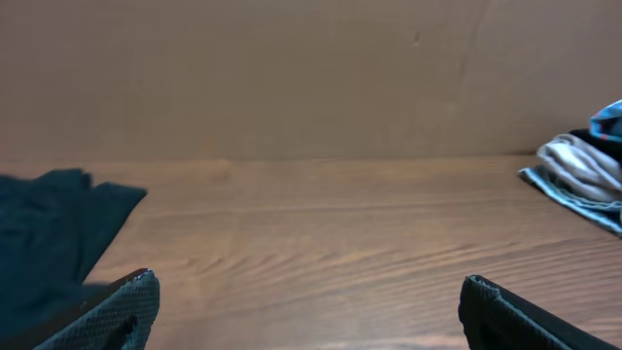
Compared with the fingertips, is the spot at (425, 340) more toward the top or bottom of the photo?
The spot at (425, 340) is closer to the bottom edge than the fingertips.
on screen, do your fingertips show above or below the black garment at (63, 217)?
In the photo, the fingertips are below the black garment at (63, 217).
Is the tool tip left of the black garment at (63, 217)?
No
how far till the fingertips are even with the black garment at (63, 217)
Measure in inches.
The along-axis distance from the fingertips to the black garment at (63, 217) works out to 10.6 inches.
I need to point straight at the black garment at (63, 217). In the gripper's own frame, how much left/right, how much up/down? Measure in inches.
The in-plane displacement from the gripper axis to the black garment at (63, 217) amounts to 12.7 inches left and 6.1 inches down.
